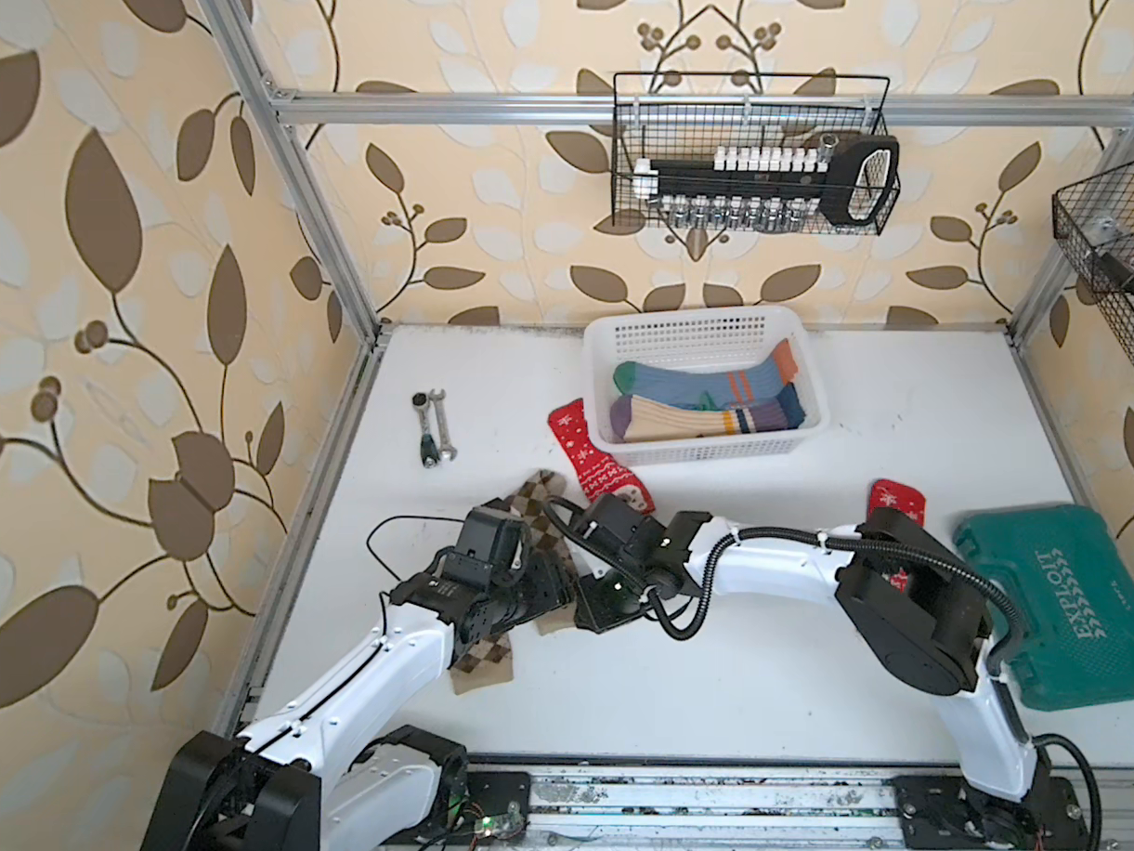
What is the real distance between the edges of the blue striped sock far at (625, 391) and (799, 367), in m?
0.282
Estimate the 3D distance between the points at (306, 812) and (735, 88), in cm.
90.7
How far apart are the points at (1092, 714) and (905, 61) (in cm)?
84.5
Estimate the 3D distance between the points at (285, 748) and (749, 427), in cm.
75.3
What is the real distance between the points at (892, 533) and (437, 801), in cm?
49.3
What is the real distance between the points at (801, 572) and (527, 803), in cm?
43.5
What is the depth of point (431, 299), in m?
1.216
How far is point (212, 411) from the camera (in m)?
0.848
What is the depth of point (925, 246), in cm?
112.9
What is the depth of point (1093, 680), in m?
0.796
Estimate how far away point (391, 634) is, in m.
0.562
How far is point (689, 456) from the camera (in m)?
1.012
